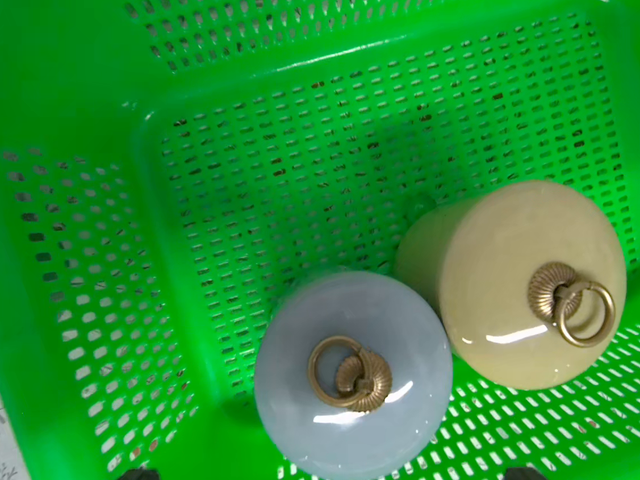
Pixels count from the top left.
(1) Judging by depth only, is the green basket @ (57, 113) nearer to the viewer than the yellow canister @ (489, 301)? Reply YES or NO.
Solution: NO
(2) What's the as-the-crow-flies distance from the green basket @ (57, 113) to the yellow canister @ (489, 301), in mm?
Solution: ~190 mm
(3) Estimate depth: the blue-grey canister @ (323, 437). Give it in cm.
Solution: ~13.6 cm
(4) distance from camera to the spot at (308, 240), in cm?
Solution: ~23.0 cm
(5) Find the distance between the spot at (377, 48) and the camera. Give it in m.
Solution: ~0.232 m
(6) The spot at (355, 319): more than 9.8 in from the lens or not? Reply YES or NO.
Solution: NO
